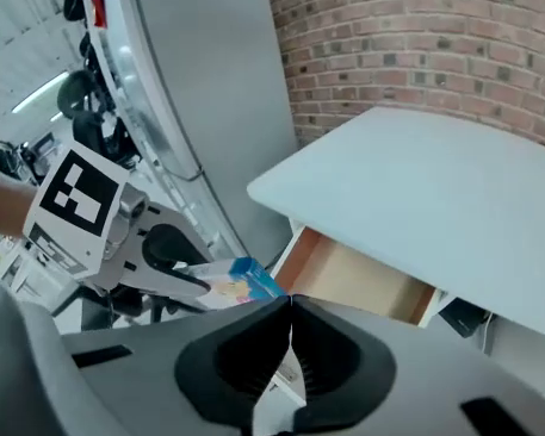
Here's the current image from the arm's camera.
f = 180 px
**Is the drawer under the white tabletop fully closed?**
No, the drawer is pulled open.

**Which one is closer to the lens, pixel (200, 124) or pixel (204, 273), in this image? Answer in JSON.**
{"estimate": "pixel (204, 273)"}

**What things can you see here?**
A white table, a drawer, a brick wall, black gripper fingers, another gripper with a black-and-white marker, and a colourful packet.

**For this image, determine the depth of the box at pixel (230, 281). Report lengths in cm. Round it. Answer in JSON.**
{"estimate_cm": 19}

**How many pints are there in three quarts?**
Six pints.

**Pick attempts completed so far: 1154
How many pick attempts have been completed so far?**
1154 pick attempts have been completed so far.

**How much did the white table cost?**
Can't tell from the photo.

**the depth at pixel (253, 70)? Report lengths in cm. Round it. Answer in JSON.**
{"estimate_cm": 51}

